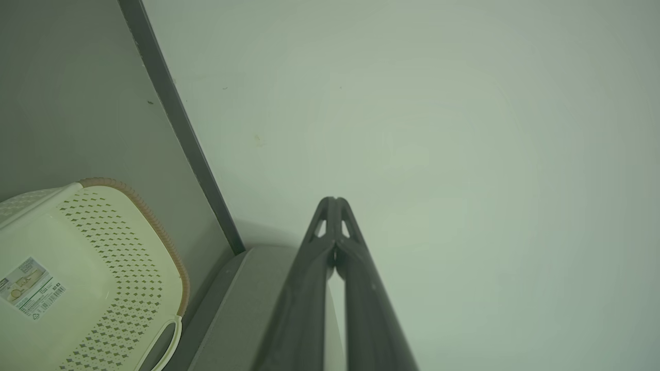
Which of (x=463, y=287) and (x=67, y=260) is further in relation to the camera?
(x=463, y=287)

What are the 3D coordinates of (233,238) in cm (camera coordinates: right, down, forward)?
(-32.1, 13.0, 80.7)

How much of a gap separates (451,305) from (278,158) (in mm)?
738

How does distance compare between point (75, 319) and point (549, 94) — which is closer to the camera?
point (75, 319)

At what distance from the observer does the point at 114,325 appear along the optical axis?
438mm

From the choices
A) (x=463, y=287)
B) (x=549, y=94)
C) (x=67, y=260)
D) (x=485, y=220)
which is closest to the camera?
(x=67, y=260)

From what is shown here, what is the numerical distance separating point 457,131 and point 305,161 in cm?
35.5

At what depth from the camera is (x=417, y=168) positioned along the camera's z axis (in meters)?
0.60

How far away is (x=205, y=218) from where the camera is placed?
74.0cm

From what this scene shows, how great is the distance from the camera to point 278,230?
76.6 cm

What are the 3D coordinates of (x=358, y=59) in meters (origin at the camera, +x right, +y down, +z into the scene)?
(0.052, -0.280, 0.500)

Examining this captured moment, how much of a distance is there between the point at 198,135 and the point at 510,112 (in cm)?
71.4

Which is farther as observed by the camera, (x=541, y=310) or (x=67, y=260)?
(x=541, y=310)

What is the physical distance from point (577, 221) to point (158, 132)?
1.05m

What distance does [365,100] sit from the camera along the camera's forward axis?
0.54 meters

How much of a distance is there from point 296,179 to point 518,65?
1.738 feet

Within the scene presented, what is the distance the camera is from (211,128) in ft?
2.02

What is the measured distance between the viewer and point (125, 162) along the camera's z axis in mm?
500

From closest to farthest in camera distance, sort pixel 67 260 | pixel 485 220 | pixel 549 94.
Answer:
pixel 67 260 → pixel 549 94 → pixel 485 220

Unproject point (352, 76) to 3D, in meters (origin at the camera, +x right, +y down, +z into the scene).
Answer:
(0.042, -0.254, 0.518)

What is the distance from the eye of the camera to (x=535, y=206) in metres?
0.60

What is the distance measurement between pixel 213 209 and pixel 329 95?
484mm

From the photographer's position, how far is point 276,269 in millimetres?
758
